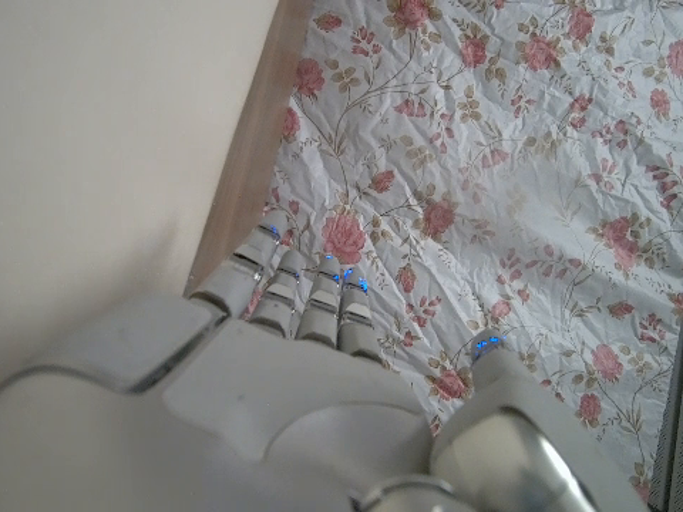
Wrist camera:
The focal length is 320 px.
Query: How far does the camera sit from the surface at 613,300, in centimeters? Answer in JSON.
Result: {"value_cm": 59.8}
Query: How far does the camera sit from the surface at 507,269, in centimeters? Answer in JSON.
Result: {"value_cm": 58.7}
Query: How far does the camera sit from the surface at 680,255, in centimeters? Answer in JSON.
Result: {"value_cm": 60.9}
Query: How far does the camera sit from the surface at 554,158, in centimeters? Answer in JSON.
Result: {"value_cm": 59.2}
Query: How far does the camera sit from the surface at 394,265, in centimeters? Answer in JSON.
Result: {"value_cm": 56.4}
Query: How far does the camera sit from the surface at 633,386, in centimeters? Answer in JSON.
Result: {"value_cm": 59.4}
